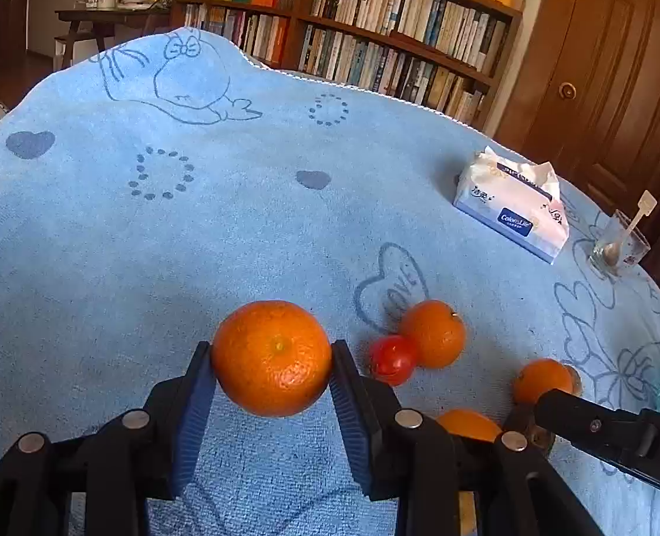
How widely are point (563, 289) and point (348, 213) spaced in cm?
23.2

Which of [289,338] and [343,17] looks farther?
[343,17]

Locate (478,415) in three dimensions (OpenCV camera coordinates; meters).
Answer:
(0.072, 0.068, 0.150)

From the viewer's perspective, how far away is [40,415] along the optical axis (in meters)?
0.107

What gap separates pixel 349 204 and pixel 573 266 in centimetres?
27.9

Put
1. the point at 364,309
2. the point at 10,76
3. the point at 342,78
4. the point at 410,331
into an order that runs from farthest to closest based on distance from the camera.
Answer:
the point at 10,76, the point at 342,78, the point at 364,309, the point at 410,331

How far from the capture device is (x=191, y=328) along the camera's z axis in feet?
0.557

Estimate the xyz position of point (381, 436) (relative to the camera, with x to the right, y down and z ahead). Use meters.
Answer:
(0.013, 0.038, 0.075)

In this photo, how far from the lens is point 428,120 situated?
1.512ft

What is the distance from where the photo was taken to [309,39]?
1272mm

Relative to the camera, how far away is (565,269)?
0.334 metres

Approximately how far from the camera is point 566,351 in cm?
24.7

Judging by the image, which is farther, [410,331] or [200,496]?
[410,331]

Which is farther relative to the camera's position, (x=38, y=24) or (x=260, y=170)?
(x=38, y=24)

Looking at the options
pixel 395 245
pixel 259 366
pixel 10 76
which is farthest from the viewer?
pixel 10 76

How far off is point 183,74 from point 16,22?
16.133 ft

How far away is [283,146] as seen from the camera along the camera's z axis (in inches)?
13.08

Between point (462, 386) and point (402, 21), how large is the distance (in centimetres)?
130.2

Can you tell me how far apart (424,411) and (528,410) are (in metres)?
0.063

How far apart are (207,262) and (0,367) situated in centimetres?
13.1

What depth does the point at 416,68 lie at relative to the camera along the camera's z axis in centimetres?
114.0

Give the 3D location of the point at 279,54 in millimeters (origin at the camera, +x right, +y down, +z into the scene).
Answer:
(-190, -928, 1365)

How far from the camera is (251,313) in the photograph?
0.108 meters
